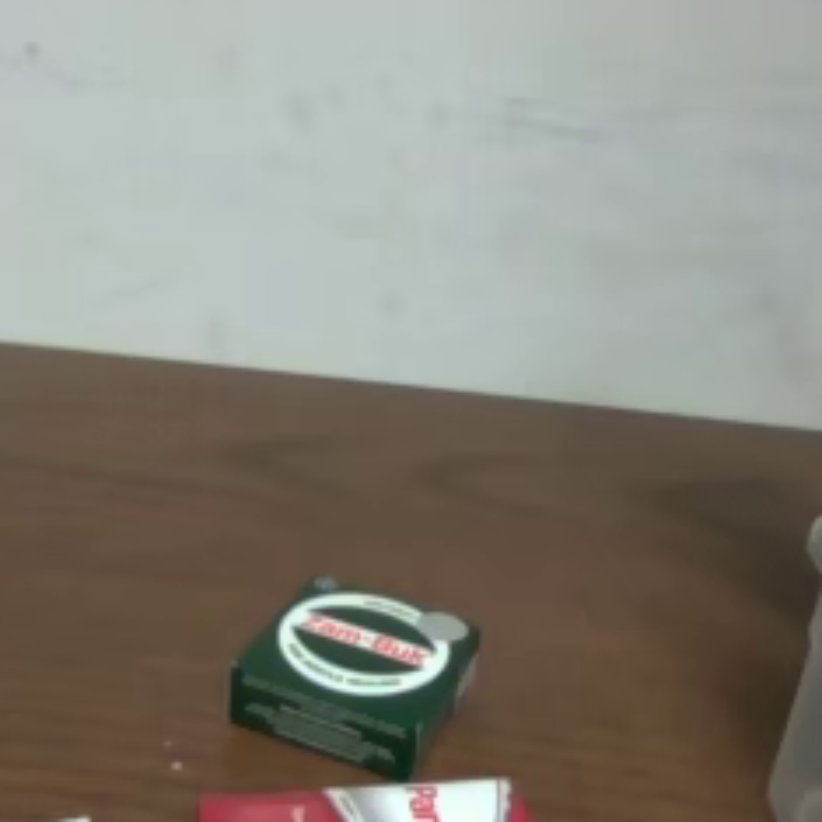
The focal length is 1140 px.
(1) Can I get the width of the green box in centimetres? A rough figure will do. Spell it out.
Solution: Seven centimetres.
